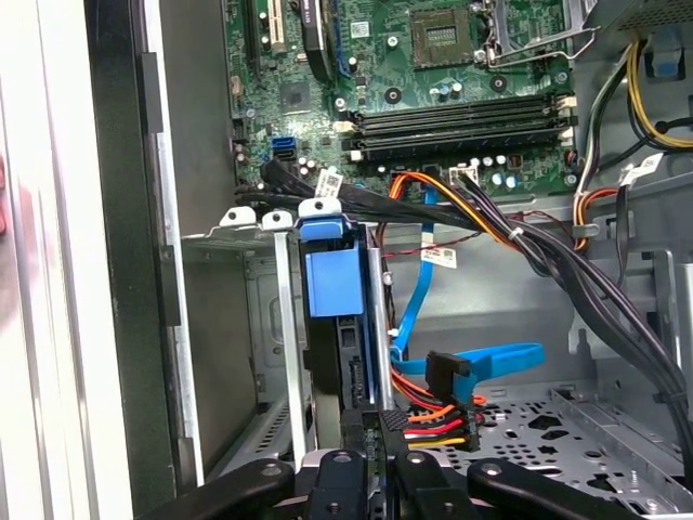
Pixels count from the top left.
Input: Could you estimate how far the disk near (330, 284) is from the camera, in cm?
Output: 17.4
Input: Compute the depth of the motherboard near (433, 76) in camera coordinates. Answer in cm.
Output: 30.9
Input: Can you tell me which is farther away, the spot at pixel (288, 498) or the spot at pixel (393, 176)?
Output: spot at pixel (393, 176)
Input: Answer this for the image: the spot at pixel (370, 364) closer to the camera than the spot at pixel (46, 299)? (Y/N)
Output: Y
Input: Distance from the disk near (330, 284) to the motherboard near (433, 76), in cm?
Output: 20.9
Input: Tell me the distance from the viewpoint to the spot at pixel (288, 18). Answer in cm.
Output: 31.2
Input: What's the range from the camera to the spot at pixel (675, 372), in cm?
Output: 18.9
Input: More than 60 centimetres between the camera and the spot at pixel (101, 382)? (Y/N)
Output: N
